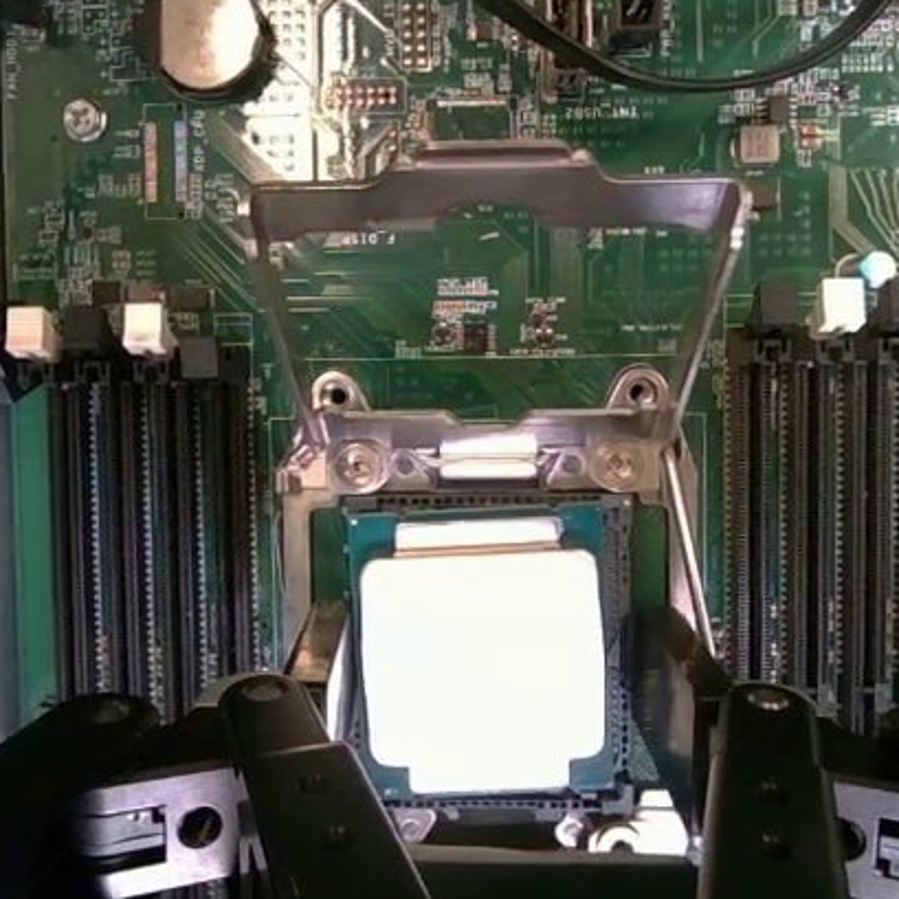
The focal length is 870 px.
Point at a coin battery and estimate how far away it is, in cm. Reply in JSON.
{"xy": [209, 36], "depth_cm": 15.7}
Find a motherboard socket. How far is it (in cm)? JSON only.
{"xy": [322, 519], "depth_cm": 16.1}
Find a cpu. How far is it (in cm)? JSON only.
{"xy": [484, 667], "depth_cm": 15.4}
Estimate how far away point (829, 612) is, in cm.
15.6
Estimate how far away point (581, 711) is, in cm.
15.4
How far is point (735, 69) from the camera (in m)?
0.156
